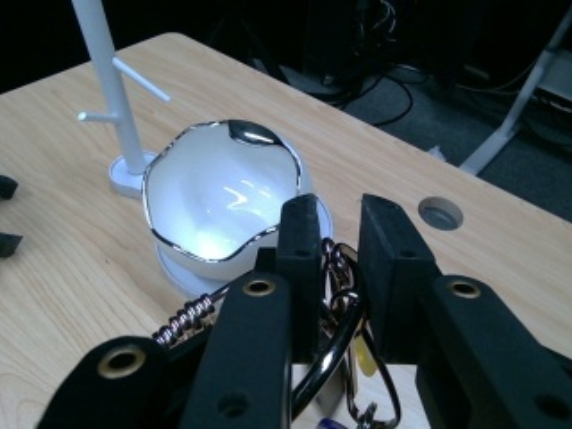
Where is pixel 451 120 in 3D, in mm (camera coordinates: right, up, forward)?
(711, 403, 1628)

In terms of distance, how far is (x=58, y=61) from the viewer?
1.009m

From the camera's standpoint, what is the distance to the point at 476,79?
1804mm

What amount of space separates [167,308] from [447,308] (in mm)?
305

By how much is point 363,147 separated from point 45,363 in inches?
15.24

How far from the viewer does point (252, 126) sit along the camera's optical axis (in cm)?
30.9

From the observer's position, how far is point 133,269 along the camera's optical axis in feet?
1.179

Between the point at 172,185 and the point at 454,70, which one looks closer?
the point at 172,185

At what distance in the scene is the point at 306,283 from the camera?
3.08 inches

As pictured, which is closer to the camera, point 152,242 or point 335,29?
point 152,242

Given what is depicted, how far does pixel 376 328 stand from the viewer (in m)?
0.084

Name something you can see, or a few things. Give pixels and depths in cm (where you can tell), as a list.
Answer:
- ring [331, 353]
- upright post [108, 81]: 34.1 cm

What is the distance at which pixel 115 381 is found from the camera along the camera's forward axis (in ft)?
0.183

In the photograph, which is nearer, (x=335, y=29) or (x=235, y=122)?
(x=235, y=122)

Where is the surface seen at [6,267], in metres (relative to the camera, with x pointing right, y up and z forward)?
(-0.249, -0.047, 0.358)

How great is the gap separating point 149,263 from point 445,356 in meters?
0.335

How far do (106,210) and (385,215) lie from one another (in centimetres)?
37.5

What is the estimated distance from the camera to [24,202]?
40.9 cm
